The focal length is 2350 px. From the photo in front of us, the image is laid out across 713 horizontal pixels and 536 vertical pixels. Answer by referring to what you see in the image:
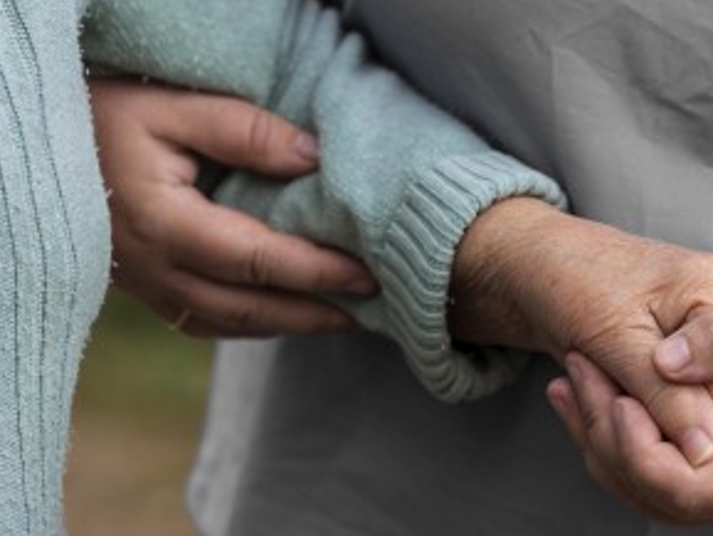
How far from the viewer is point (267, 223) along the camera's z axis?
1522 mm

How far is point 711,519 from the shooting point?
4.20ft

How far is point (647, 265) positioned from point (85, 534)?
282 cm

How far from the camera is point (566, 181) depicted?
4.63 feet

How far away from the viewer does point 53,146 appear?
3.88ft

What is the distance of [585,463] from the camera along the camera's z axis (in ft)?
4.69

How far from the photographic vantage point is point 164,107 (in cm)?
149

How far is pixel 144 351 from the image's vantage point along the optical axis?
4480mm

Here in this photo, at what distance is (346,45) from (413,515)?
312mm

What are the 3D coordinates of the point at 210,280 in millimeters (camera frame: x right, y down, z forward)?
(-94, 8, 1528)

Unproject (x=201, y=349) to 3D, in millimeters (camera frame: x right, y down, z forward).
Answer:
(-292, 154, 4456)

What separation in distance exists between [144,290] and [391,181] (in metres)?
0.24

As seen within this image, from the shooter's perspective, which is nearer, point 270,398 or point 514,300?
point 514,300

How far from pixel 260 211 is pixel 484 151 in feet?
0.60

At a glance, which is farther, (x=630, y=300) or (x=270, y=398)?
(x=270, y=398)

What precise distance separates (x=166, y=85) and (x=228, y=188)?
8 centimetres

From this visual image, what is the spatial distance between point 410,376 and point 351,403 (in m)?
0.06

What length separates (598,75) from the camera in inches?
54.8

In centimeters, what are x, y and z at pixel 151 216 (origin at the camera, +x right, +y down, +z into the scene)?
(-13, -3, 151)

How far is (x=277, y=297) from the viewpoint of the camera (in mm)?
1516
